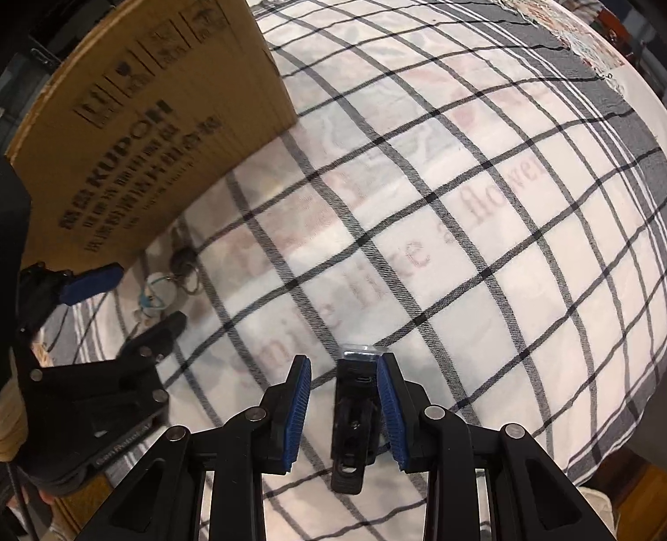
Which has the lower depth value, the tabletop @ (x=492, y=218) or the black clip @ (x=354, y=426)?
the black clip
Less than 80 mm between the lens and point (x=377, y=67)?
no
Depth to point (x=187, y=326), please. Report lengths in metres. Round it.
0.17 m
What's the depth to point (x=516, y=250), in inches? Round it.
6 in
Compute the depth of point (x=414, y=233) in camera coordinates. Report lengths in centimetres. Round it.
16 cm
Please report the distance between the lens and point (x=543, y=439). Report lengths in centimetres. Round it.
12 cm
